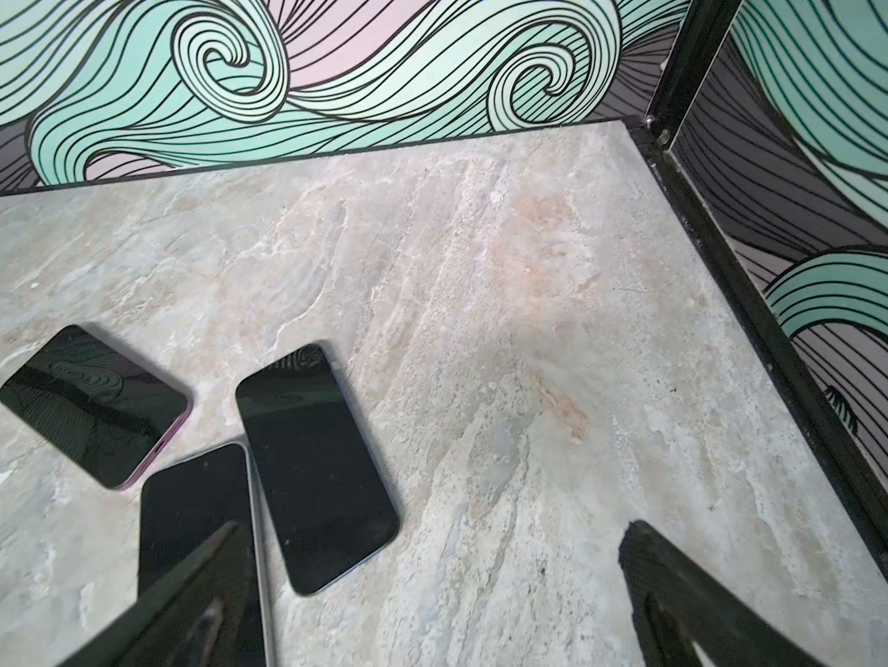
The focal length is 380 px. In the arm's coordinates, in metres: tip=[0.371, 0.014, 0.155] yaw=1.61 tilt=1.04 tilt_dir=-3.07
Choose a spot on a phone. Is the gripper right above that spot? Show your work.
Phone: pixel (333, 510)
Going straight down, the gripper lands at: (441, 569)
Error right in the image ≈ -0.066 m
Error up in the image ≈ 0.030 m
Image right, in the arm's axes = (cos(yaw), sin(yaw)) = (cos(1.61), sin(1.61)) = (-0.039, 0.999)
Image up, in the arm's axes = (-sin(yaw), cos(yaw)) = (-0.999, -0.039)
Move = error right × image right + error up × image up = -0.066 × (-0.039, 0.999) + 0.030 × (-0.999, -0.039) = (-0.027, -0.067) m
New position = tip + move = (0.371, 0.014) + (-0.027, -0.067) = (0.344, -0.053) m
Distance to move = √((-0.027)² + (-0.067)²) = 0.072 m
Lined up (within 0.02 m)? 0.072 ≥ 0.02, so no
